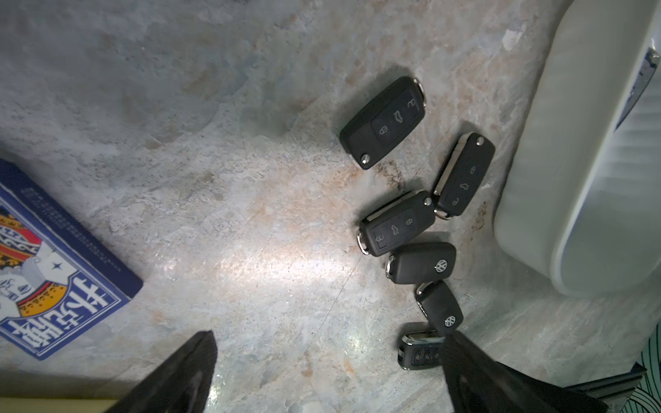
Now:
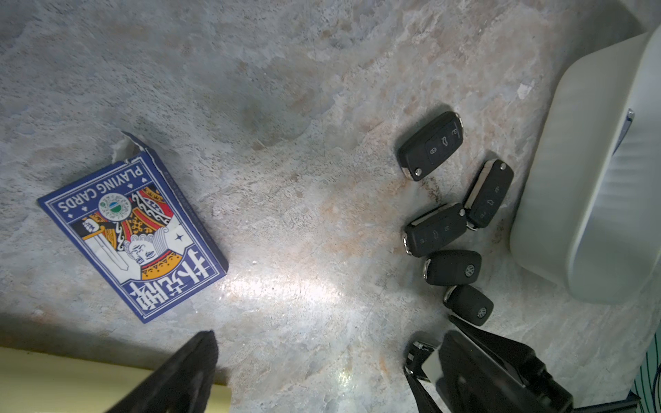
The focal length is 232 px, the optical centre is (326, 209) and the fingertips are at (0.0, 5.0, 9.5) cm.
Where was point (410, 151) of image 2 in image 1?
[354, 134]
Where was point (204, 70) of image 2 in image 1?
[54, 51]
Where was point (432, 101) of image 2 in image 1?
[384, 64]
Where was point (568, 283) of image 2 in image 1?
[555, 282]
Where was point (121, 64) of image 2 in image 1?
out of view
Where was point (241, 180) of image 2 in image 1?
[139, 188]
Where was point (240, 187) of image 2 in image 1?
[140, 195]
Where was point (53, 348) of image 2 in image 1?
out of view
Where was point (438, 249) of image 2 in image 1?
[404, 243]
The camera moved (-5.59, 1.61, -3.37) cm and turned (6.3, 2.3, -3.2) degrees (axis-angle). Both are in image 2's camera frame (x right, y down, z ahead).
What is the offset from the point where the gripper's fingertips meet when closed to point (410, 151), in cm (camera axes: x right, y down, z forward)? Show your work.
Same point in image 1: (354, 134)
Lens distortion: small
Corrected for the turn = (354, 134) rotated by (-6.3, -2.3, 3.2) degrees = (347, 163)
Parallax in x = 347 - 410 = -63 px
Pixels from centre = 347 - 326 = 21 px
Depth = (focal length * move right - pixels from centre * move ahead) / parallax = (232 * (-5.59) - 21 * (-3.37)) / (-63) = (-1296.88 - (-70.77)) / (-63) = -1226.11 / (-63) = 19.5 cm
Right of the camera ≈ 7.1 cm
Down from the camera ≈ -4.6 cm
From the fingertips = (right, down, depth) - fingertips = (7.1, -4.6, 19.5) - (0.0, 5.0, 9.5) = (7.1, -9.6, 10.0) cm
Would the fingertips close on that exact spot? no
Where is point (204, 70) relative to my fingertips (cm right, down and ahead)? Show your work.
Same point in image 1: (54, 51)
Lens distortion: small
Corrected for the turn = (54, 51) rotated by (-6.3, -2.3, 3.2) degrees = (60, 65)
Parallax in x = 60 - 204 = -144 px
Pixels from centre = 60 - 326 = -266 px
Depth = (focal length * move right - pixels from centre * move ahead) / parallax = (232 * (-5.59) - (-266) * (-3.37)) / (-144) = (-1296.88 - 896.42) / (-144) = -2193.3 / (-144) = 15.2 cm
Right of the camera ≈ -8.0 cm
Down from the camera ≈ -8.5 cm
From the fingertips = (right, down, depth) - fingertips = (-8.0, -8.5, 15.2) - (0.0, 5.0, 9.5) = (-8.0, -13.5, 5.7) cm
Would the fingertips close on that exact spot? no
